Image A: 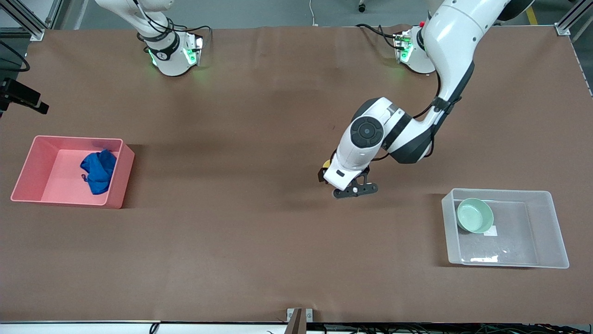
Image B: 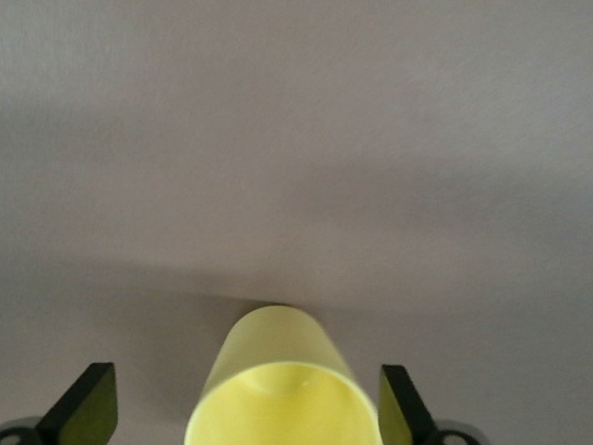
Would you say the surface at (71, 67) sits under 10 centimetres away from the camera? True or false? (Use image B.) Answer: false
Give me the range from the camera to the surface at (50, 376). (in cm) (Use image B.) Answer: 25.5 centimetres
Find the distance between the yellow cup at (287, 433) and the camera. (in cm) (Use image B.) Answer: 23.7 centimetres
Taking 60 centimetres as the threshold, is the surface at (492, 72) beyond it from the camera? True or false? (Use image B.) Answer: false
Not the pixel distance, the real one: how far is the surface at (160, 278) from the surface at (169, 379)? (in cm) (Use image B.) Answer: 5.8 centimetres
